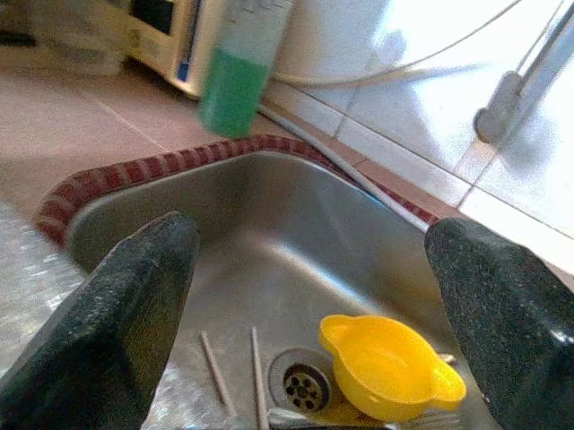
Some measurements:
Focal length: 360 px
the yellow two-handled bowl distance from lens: 34.8 cm
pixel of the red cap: not in frame
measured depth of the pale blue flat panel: no pale blue flat panel visible
